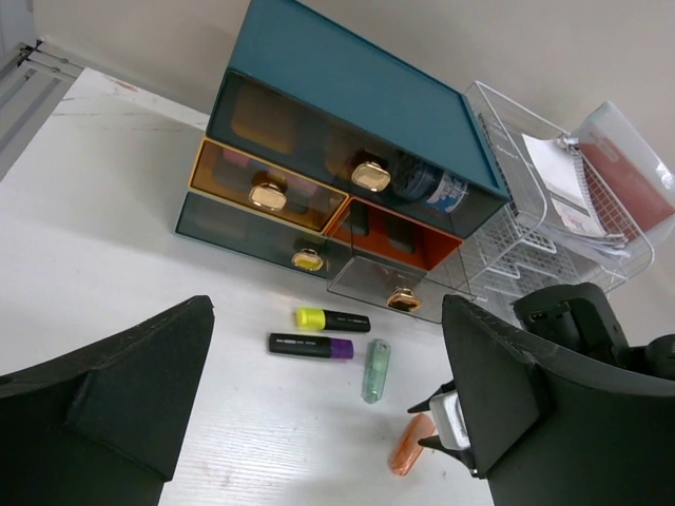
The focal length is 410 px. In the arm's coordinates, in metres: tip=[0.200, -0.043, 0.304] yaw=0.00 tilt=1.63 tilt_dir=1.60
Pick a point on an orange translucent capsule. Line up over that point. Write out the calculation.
Orange translucent capsule: pixel (420, 427)
Going straight down, the gripper lands at: (167, 493)
Gap right in the image ≈ 0.264 m
Gap up in the image ≈ 0.095 m
Image right, in the arm's axes = (cos(yaw), sin(yaw)) = (cos(0.00), sin(0.00)) = (1.000, 0.000)
Image up, in the arm's axes = (-sin(yaw), cos(yaw)) = (0.000, 1.000)
Move = gap right · image right + gap up · image up = 0.264 · (1.000, 0.000) + 0.095 · (0.000, 1.000) = (0.264, 0.095) m
Goal = tip + move = (0.200, -0.043) + (0.264, 0.095) = (0.464, 0.052) m
Distance to move = √(0.264² + 0.095²) = 0.281 m
Lined up before the move (within 0.02 m)? 0.281 ≥ 0.02, so no
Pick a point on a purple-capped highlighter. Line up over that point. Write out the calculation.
Purple-capped highlighter: pixel (299, 345)
Going straight down, the gripper lands at: (167, 493)
Gap right in the image ≈ 0.101 m
Gap up in the image ≈ 0.161 m
Image right, in the arm's axes = (cos(yaw), sin(yaw)) = (cos(0.00), sin(0.00)) = (1.000, 0.000)
Image up, in the arm's axes = (-sin(yaw), cos(yaw)) = (0.000, 1.000)
Move = gap right · image right + gap up · image up = 0.101 · (1.000, 0.000) + 0.161 · (0.000, 1.000) = (0.101, 0.161) m
Goal = tip + move = (0.200, -0.043) + (0.101, 0.161) = (0.301, 0.118) m
Distance to move = √(0.101² + 0.161²) = 0.190 m
Lined up before the move (within 0.02 m)? 0.190 ≥ 0.02, so no
